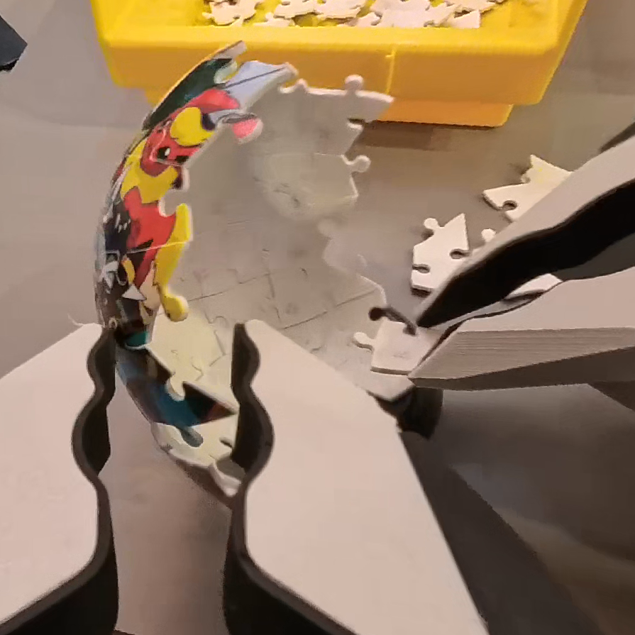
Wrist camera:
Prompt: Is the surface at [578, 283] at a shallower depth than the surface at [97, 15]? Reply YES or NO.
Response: YES

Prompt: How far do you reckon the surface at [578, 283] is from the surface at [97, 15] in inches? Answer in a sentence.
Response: The distance of the surface at [578, 283] from the surface at [97, 15] is about 10 in.

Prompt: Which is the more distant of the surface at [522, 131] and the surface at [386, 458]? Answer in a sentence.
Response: Of the surface at [522, 131] and the surface at [386, 458], the one sitting further away is the surface at [522, 131].

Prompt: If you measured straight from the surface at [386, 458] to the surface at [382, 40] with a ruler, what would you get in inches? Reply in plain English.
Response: Straight-line distance, the surface at [386, 458] to the surface at [382, 40]: 9 in.

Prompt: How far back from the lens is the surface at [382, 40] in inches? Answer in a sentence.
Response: The distance between the lens and the surface at [382, 40] is 11 in.

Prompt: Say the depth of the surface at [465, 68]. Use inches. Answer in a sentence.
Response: The surface at [465, 68] lies at roughly 11 in from the camera.

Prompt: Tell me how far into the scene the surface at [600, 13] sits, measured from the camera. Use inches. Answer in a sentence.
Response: The depth of the surface at [600, 13] is 15 in.

